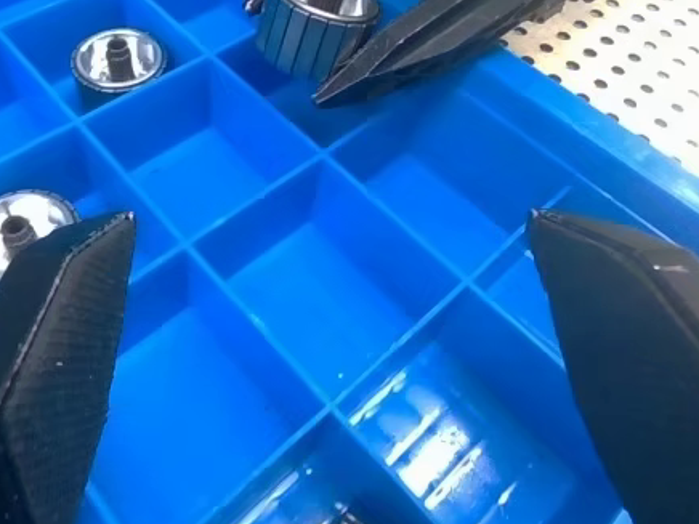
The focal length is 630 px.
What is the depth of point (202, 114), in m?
0.231
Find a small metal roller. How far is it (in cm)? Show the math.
Location: (316, 13)
Endpoints: (264, 8), (365, 37)
Size in pixels = sqrt((365 - 264)**2 + (37 - 8)**2) = 105 px
Actual size ~ 3.2 cm
Depth = focal length * actual size / size in pixels = 630 * 3.2 / 105 = 19.2 cm
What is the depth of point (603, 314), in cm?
8.1
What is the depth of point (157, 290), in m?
0.175
